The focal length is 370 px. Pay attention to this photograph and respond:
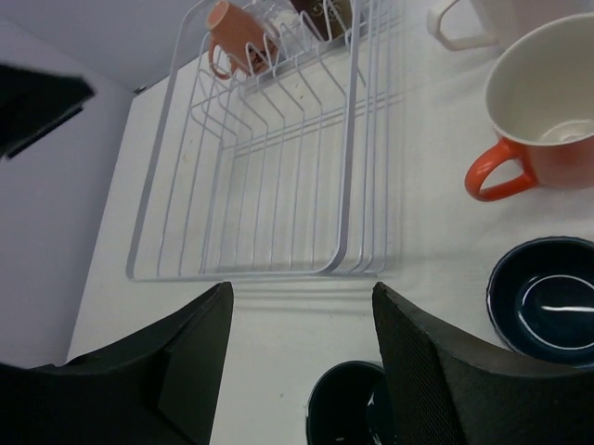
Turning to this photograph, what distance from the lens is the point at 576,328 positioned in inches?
9.44

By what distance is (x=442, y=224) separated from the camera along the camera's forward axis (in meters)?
0.33

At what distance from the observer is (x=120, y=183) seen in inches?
31.68

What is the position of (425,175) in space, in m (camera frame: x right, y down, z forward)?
(0.116, -0.051, 0.349)

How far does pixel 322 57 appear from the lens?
19.32 inches

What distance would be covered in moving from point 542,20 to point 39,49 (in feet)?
3.13

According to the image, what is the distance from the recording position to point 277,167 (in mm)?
487

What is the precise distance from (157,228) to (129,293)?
12.7 cm

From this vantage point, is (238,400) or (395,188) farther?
(238,400)

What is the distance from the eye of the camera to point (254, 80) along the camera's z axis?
0.58 m

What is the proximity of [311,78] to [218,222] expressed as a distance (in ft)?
0.79

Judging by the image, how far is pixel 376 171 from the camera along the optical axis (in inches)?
15.23

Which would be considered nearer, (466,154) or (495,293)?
(495,293)

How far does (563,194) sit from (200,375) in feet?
0.96

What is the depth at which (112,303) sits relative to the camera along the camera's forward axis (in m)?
0.68

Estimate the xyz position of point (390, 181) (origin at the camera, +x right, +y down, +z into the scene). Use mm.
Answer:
(88, -48, 373)

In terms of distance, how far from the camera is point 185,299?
1.761 feet

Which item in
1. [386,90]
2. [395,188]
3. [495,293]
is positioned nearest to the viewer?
[495,293]

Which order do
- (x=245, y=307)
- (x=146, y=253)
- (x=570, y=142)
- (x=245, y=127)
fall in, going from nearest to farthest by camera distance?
(x=570, y=142) → (x=245, y=307) → (x=245, y=127) → (x=146, y=253)

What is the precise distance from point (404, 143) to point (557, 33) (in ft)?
0.55

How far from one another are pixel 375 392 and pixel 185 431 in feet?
0.74

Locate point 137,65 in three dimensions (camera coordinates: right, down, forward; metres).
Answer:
(-0.389, -0.381, 0.844)

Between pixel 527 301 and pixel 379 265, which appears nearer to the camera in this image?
pixel 527 301
